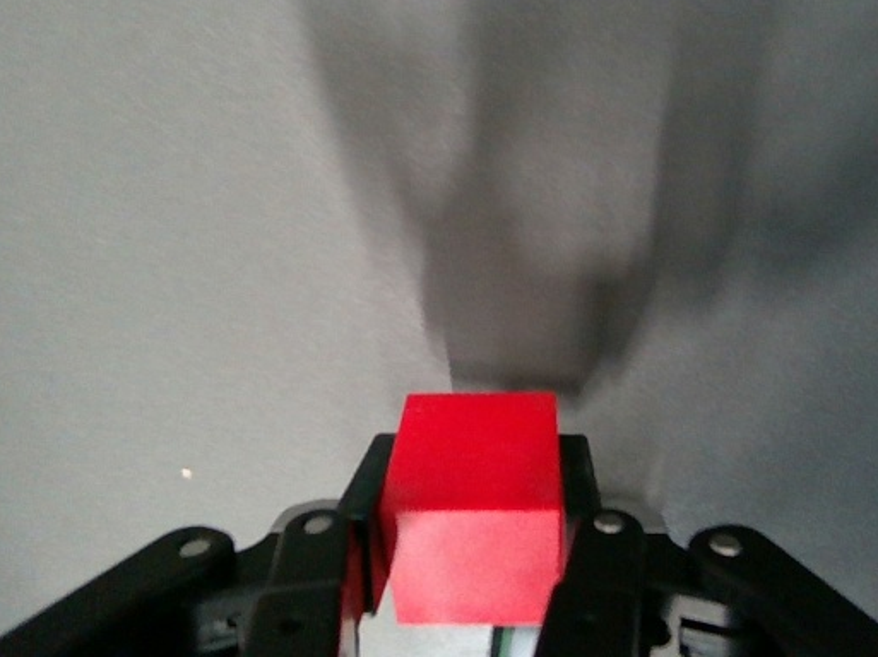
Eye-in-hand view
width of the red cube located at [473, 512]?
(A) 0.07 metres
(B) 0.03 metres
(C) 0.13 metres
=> (B) 0.03 metres
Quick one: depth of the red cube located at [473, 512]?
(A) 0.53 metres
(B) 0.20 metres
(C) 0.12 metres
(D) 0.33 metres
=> (C) 0.12 metres
